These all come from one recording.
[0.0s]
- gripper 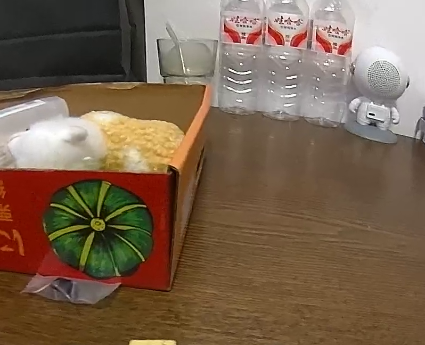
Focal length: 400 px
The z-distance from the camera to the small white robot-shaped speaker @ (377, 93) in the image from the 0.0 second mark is 52 cm.
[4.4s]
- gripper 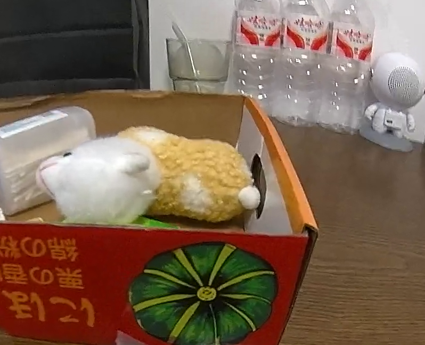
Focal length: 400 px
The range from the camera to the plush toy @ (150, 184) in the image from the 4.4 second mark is 22 cm.
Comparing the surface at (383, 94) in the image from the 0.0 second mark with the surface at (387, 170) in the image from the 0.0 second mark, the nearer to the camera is the surface at (387, 170) in the image from the 0.0 second mark.
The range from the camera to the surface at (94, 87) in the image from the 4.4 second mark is 46 cm.
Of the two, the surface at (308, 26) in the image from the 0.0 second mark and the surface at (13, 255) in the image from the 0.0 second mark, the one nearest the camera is the surface at (13, 255) in the image from the 0.0 second mark.
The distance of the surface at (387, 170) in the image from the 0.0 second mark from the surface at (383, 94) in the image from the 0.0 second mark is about 15 cm.
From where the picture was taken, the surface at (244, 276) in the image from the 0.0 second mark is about 23 cm away.
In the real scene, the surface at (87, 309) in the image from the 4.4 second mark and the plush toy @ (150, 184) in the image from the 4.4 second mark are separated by 9 cm, point to point.
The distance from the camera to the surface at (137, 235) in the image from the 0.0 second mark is 19 cm.
